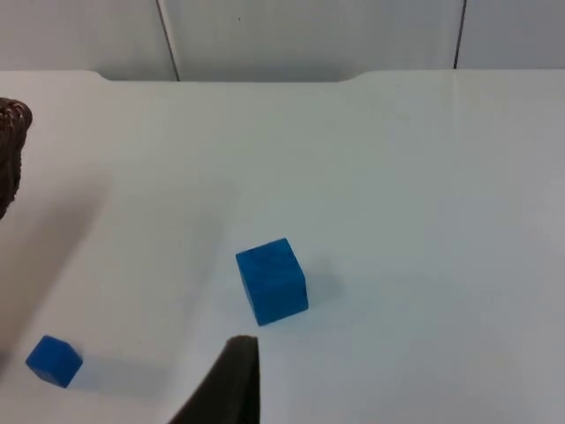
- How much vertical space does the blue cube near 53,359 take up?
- 31 mm
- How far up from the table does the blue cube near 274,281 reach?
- 50 mm
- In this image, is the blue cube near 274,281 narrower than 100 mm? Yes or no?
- yes
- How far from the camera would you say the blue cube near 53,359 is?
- 447 mm
